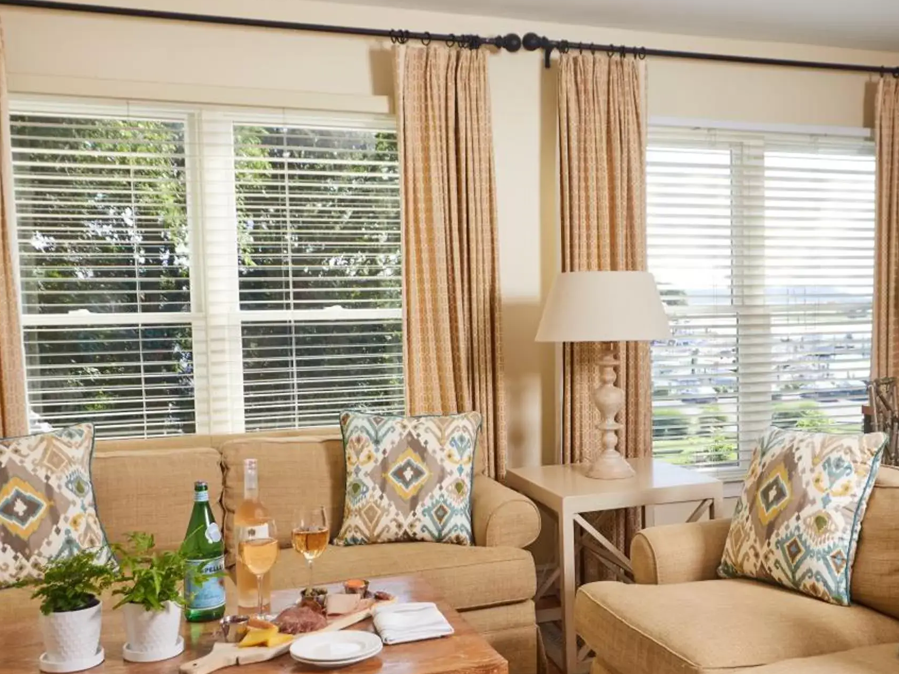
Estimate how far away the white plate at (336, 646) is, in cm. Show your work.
Edges: (289, 653), (382, 644)
True size ≈ 19.2 cm
Apparent size = √((382 - 289)² + (653 - 644)²) = 93 px
Focal length ≈ 1010 px
Distance from the camera = focal length × true size / apparent size = 1010 × 19.2 / 93 = 208.5 cm
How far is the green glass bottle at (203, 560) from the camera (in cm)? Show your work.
Edges: (196, 482), (208, 622)
True size ≈ 31.4 cm
Apparent size = √((208 - 196)² + (622 - 482)²) = 141 px
Distance from the camera = focal length × true size / apparent size = 1010 × 31.4 / 141 = 224.9 cm
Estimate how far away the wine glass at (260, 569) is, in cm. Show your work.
Edges: (258, 536), (260, 614)
True size ≈ 16.7 cm
Apparent size = √((260 - 258)² + (614 - 536)²) = 78 px
Distance from the camera = focal length × true size / apparent size = 1010 × 16.7 / 78 = 216.2 cm
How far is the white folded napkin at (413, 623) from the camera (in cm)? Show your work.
Edges: (373, 627), (445, 616)
True size ≈ 16.1 cm
Apparent size = √((445 - 373)² + (627 - 616)²) = 73 px
Distance from the camera = focal length × true size / apparent size = 1010 × 16.1 / 73 = 222.8 cm
